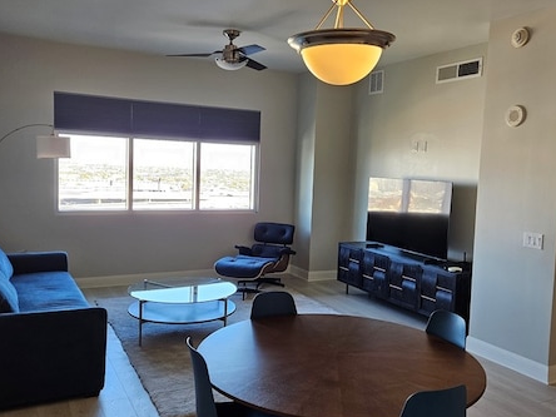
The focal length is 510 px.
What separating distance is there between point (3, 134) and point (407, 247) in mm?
4639

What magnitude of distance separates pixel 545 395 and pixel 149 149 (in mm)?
5040

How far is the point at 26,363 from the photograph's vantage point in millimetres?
3150

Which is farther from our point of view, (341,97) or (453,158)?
(341,97)

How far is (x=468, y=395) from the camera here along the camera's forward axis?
1988 mm

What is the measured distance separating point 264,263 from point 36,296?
2.59m

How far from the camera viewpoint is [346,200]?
712cm

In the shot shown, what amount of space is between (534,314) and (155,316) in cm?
309

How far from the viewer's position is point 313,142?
6.87 m

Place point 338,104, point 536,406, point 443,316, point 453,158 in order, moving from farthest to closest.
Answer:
point 338,104 → point 453,158 → point 536,406 → point 443,316

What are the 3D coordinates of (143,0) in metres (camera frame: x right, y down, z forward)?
(-1.07, -1.65, 4.08)

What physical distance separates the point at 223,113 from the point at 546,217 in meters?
4.33

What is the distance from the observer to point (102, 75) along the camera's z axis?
6.08 meters

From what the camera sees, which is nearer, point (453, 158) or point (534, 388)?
point (534, 388)

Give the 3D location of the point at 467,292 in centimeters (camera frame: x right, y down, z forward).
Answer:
(177, 78, 472)

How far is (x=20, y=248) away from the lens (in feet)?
19.3

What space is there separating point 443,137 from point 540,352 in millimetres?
2519

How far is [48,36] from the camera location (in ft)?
18.3

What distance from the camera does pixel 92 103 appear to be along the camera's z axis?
610cm

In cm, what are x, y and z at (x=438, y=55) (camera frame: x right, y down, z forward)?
(175, -166, 551)

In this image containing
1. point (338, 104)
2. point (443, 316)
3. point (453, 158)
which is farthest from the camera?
point (338, 104)

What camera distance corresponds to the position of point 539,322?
3829mm

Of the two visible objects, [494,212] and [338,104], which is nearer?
[494,212]
